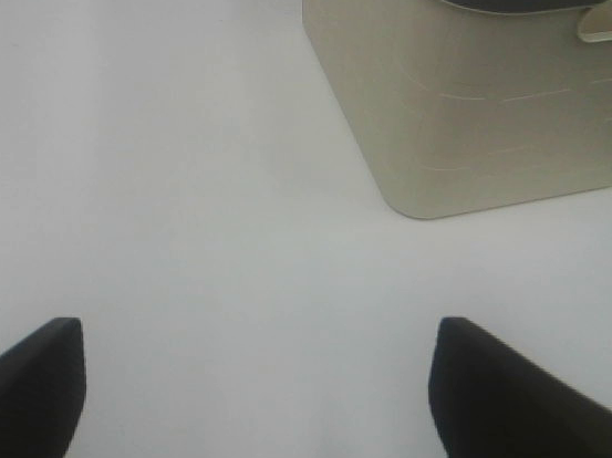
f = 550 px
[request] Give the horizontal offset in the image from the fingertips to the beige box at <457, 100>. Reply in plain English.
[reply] Close to 0.13 meters right.
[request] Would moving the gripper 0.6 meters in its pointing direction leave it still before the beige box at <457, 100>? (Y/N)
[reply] N.
